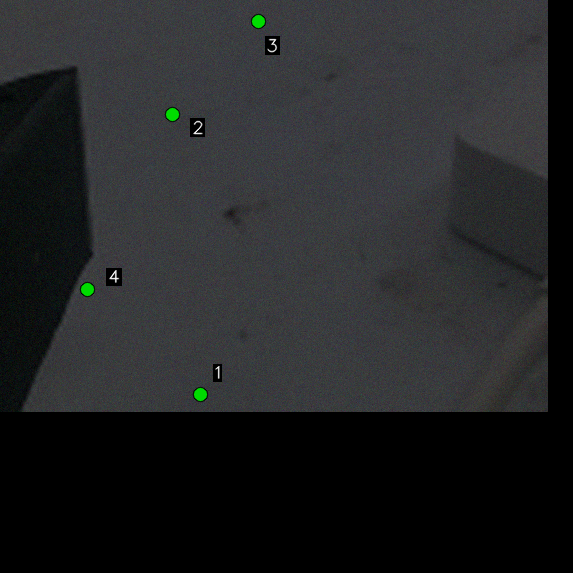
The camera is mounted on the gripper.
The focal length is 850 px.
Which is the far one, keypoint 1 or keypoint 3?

keypoint 3

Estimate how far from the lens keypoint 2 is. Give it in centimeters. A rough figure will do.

approx. 28 cm

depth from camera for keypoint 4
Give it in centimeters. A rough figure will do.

approx. 22 cm

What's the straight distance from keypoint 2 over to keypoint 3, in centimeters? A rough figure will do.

approx. 7 cm

